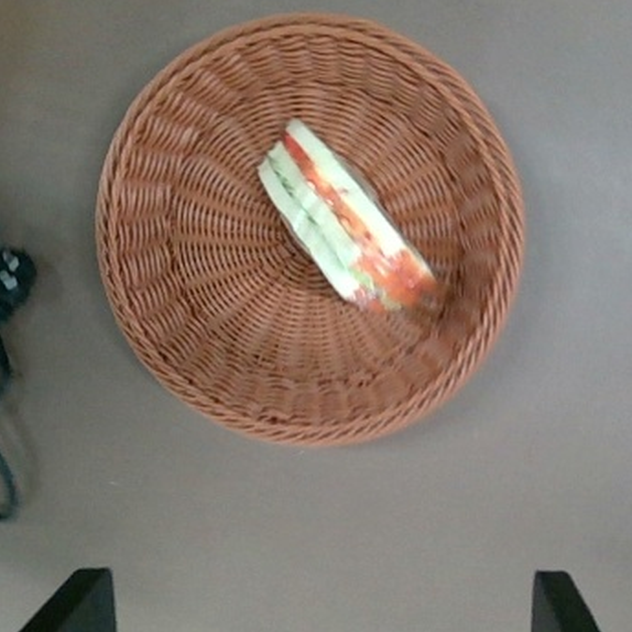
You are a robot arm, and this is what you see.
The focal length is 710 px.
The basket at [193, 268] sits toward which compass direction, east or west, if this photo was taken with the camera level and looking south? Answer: east
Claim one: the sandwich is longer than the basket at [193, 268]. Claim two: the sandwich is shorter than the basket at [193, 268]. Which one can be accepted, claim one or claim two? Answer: claim two
